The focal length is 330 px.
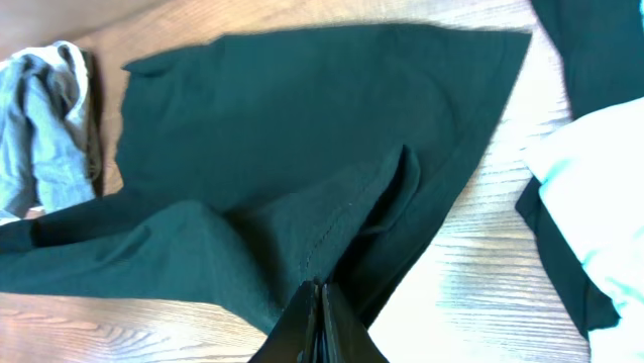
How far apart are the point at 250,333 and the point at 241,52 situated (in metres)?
0.392

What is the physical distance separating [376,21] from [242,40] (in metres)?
0.185

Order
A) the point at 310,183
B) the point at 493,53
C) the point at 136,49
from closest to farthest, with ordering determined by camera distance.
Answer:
the point at 493,53, the point at 310,183, the point at 136,49

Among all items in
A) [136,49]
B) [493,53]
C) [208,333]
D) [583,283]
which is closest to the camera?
[583,283]

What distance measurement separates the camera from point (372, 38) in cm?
37.3

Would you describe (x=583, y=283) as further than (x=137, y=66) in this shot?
No

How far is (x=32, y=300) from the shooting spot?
0.691 meters

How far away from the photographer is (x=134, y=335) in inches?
22.18

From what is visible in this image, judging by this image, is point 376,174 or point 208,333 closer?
point 376,174

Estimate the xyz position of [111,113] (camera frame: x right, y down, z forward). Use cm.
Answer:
(-37.5, -12.1, 57.5)

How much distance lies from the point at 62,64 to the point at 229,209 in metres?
0.402

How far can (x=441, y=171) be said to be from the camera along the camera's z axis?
1.085 feet

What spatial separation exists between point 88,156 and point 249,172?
0.336 metres

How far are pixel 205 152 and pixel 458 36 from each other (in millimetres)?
353

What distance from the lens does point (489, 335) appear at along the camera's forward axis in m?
0.341

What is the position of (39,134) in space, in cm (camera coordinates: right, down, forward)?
(-45.1, -7.4, 51.3)

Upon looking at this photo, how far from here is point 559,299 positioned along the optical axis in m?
0.316

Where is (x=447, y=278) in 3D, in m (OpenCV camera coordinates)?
(0.136, 0.105, 0.356)

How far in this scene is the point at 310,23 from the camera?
415mm

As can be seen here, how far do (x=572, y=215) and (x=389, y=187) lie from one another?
16.4 cm

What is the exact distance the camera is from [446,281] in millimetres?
357

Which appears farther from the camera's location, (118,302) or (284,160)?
(118,302)

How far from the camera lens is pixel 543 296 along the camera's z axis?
321 millimetres
